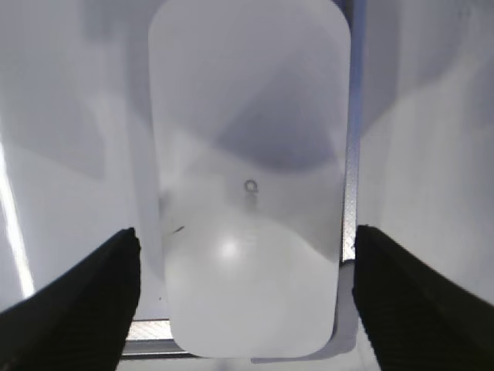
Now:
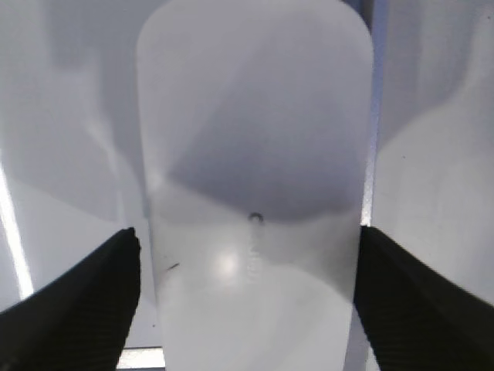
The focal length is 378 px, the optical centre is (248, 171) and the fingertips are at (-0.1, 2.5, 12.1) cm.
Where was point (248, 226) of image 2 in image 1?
[244, 193]
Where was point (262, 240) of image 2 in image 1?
[257, 206]
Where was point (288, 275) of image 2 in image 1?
[280, 239]
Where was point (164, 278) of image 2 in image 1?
[171, 241]
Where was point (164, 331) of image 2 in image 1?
[171, 299]
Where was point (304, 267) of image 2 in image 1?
[294, 228]
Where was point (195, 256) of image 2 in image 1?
[198, 222]
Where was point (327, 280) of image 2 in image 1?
[315, 244]
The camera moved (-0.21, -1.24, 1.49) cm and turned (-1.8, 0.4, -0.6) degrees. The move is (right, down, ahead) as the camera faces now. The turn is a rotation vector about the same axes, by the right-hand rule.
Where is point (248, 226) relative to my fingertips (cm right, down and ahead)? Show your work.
Same point in image 1: (244, 193)
Lens distortion: small
With the camera's turn undone = (244, 193) rotated by (1.8, -0.4, 0.6) degrees = (241, 181)
Disparity in y = 181 - 226 = -45 px
Pixels from centre = 181 - 171 = 10 px
Depth = (focal length * move down - pixels from centre * move ahead) / disparity = (378 * (-1.24) - 10 * 1.49) / (-45) = (-468.72 - 14.9) / (-45) = -483.62 / (-45) = 10.7 cm
Right of the camera = (x - centre x) * depth / focal length = (248 - 248) * 10.7 / 378 = 0.0 cm
Down from the camera = (y - centre y) * depth / focal length = (226 - 171) * 10.7 / 378 = 1.6 cm
Offset = (right, down, depth) - fingertips = (0.0, 1.6, 10.7) - (-0.1, 2.5, 12.1) = (0.1, -0.9, -1.4) cm
Would the fingertips close on that exact spot? maybe
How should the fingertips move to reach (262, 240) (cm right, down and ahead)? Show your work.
Same point in image 1: (257, 206)
Lens distortion: small
With the camera's turn undone = (257, 206) rotated by (1.8, -0.4, 0.6) degrees = (254, 194)
Disparity in y = 194 - 240 = -46 px
Pixels from centre = 194 - 171 = 23 px
Depth = (focal length * move down - pixels from centre * move ahead) / disparity = (378 * (-1.24) - 23 * 1.49) / (-46) = (-468.72 - 34.27) / (-46) = -502.99 / (-46) = 10.9 cm
Right of the camera = (x - centre x) * depth / focal length = (262 - 248) * 10.9 / 378 = 0.4 cm
Down from the camera = (y - centre y) * depth / focal length = (240 - 171) * 10.9 / 378 = 2.0 cm
Offset = (right, down, depth) - fingertips = (0.4, 2.0, 10.9) - (-0.1, 2.5, 12.1) = (0.5, -0.5, -1.2) cm
Would the fingertips close on that exact spot? maybe
